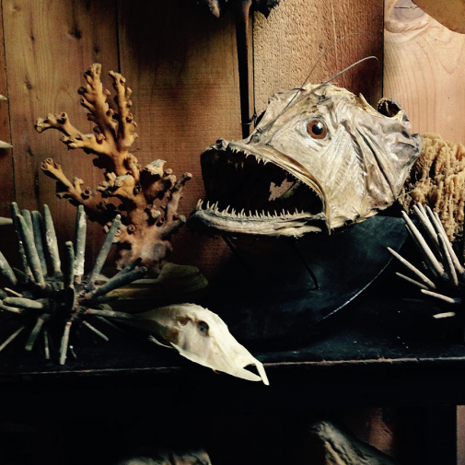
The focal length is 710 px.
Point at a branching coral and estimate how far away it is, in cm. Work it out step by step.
Position in the image: (120, 174)
Opposite edges: (85, 73), (162, 264)
Apparent size = √((162 - 85)² + (264 - 73)²) = 206 px
Real size ≈ 22.7 cm
Depth = focal length · real size / apparent size = 710 · 22.7 / 206 = 78.2 cm
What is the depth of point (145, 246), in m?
0.770
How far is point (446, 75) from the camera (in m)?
0.906
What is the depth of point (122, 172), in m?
0.781
